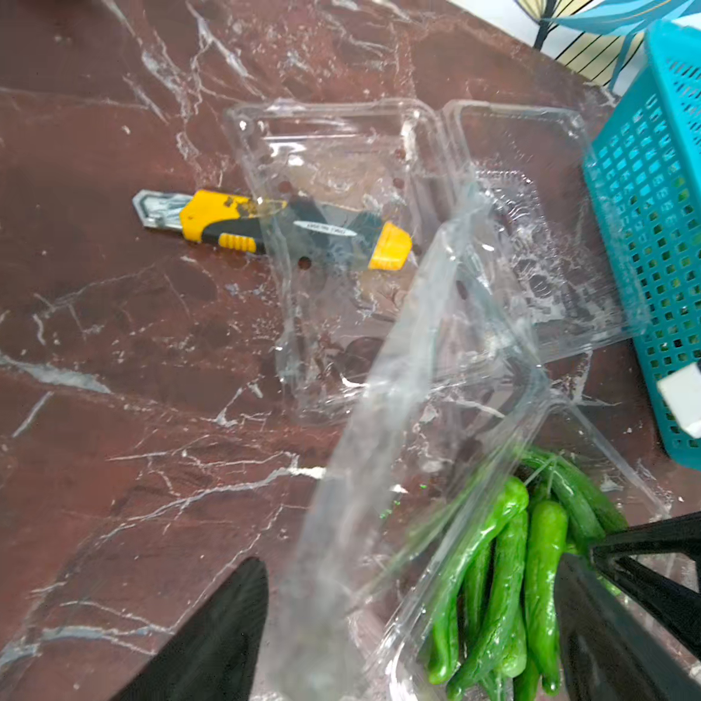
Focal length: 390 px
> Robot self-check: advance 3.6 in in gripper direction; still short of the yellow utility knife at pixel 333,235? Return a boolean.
True
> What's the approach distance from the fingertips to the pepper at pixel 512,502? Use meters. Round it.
~0.11 m
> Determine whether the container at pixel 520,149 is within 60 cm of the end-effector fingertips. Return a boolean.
True
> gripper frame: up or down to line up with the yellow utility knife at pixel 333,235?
Up
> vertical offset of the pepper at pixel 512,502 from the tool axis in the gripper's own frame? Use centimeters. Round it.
10 cm down
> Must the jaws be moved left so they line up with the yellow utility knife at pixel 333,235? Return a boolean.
True
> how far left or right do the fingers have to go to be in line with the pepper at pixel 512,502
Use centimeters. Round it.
6 cm to the right
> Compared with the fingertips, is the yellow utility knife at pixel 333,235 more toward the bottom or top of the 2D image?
Top
